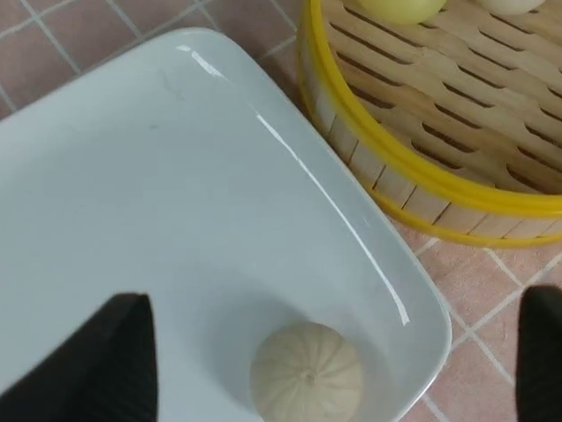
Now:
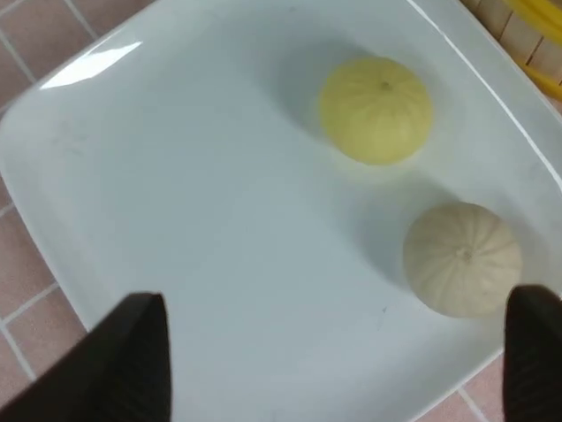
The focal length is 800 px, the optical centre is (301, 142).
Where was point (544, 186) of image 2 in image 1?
[387, 306]
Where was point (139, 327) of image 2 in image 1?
on the gripper
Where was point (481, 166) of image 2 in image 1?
[329, 286]
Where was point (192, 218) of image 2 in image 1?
[37, 338]
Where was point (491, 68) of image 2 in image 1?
[341, 191]
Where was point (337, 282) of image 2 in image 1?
[185, 404]
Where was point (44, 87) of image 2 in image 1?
out of view
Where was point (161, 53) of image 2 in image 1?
[16, 166]
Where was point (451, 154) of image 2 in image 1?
[302, 273]
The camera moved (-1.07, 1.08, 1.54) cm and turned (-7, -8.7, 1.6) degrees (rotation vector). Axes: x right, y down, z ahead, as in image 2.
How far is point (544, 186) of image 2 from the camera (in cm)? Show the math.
In image 1: (387, 306)
Lens distortion: small
Corrected for the turn = (387, 306) rotated by (7, 8.7, -1.6) degrees = (514, 205)
Disparity in x = 514 − 544 = -30 px
Pixels from centre = 514 − 301 = 213 px
Depth = (focal length × move right − pixels from centre × move ahead) ÷ disparity = (800 × (-1.07) − 213 × 1.54) ÷ (-30) = (-856 − 328.02) ÷ (-30) = -1184.02 ÷ (-30) = 39.5 cm
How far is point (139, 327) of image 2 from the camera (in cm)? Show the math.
In image 1: it moves with the camera, so can't triangulate
Depth by eye ≈ 10.2 cm
